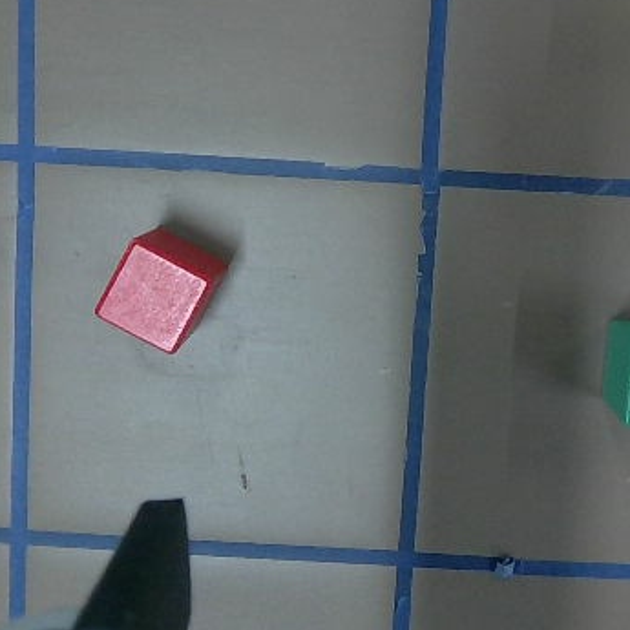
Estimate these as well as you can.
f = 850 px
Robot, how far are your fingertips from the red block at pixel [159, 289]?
322 mm
